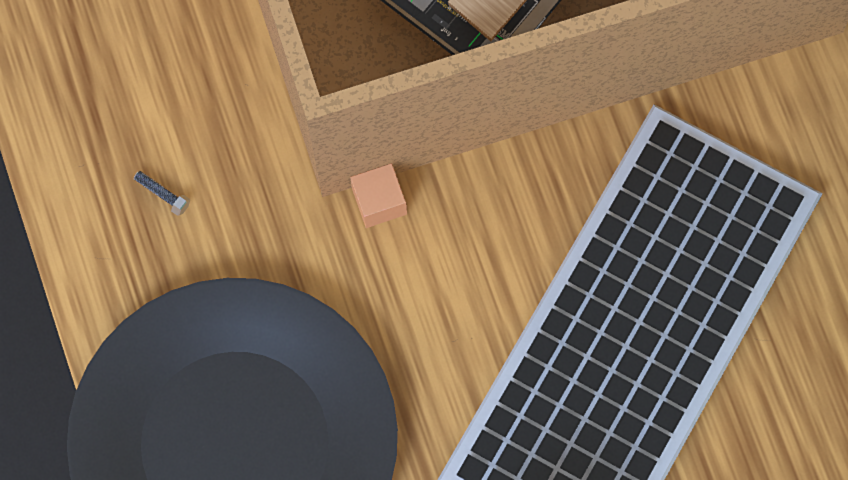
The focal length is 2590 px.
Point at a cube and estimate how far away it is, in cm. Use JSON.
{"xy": [378, 195], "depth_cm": 174.8}
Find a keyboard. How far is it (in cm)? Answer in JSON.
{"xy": [639, 314], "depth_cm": 173.6}
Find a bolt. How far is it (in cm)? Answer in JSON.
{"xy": [163, 193], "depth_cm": 177.2}
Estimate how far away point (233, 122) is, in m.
1.79
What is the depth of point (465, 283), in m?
1.76
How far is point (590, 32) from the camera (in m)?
1.63
